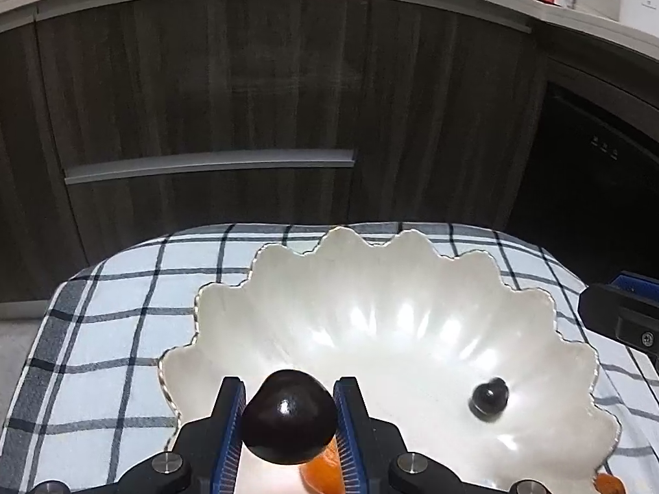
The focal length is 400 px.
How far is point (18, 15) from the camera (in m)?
0.453
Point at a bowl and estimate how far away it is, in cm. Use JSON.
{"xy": [399, 316], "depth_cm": 31.7}
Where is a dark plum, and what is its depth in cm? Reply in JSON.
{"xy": [287, 424], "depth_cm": 10.2}
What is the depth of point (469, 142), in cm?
75.0
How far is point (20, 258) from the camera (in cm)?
79.5
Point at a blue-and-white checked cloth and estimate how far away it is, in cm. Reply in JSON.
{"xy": [89, 412], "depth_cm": 25.0}
